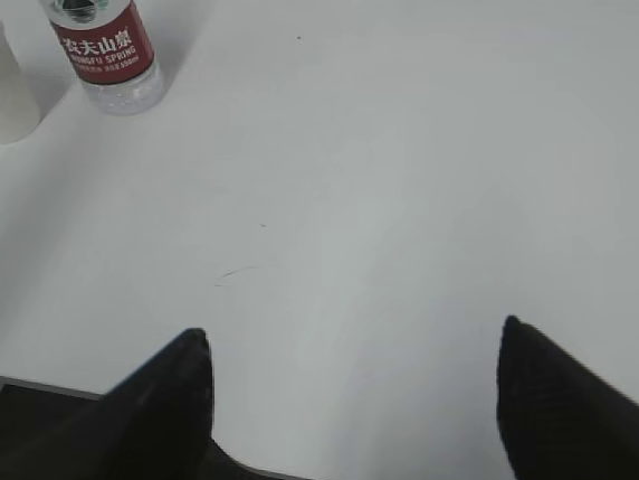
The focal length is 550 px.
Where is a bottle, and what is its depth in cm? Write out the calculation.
Pixel: (106, 50)
Edge pixels: (71, 65), (145, 30)
Size in pixels = √((145 - 71)² + (65 - 30)²) = 82 px
Physical size ≈ 6.2 cm
Distance = focal length × physical size / size in pixels = 550 × 6.2 / 82 = 41.6 cm
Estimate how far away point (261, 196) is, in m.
0.42
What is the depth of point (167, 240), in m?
0.40
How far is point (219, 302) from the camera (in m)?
0.37
